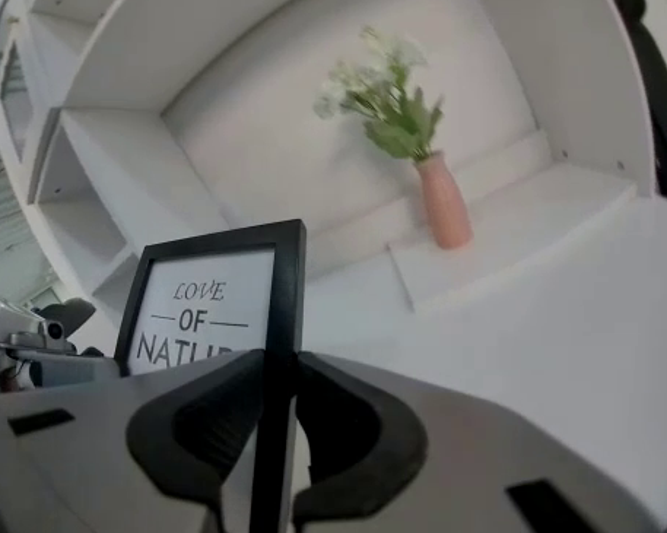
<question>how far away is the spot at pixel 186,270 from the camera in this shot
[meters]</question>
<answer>0.128 m.</answer>
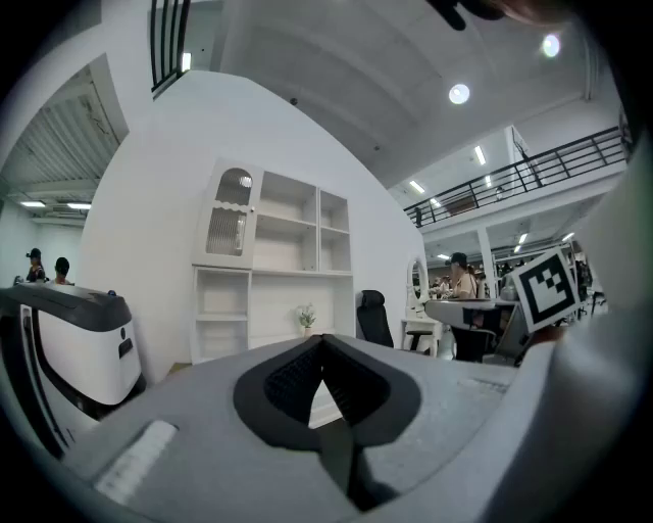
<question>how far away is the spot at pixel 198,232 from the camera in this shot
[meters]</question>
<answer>0.639 m.</answer>
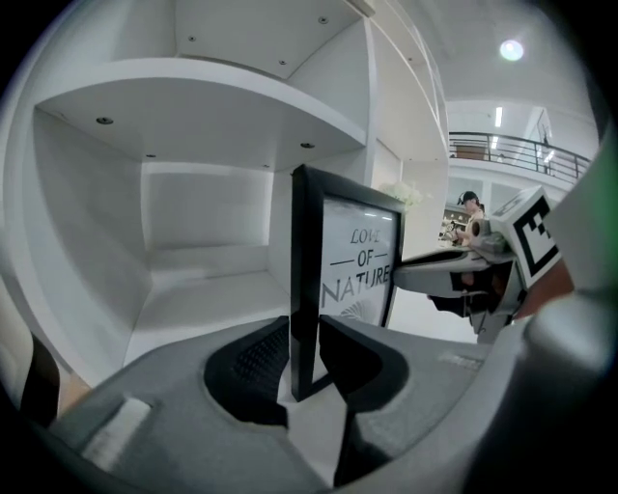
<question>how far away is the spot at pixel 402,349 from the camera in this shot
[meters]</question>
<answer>0.054 m.</answer>
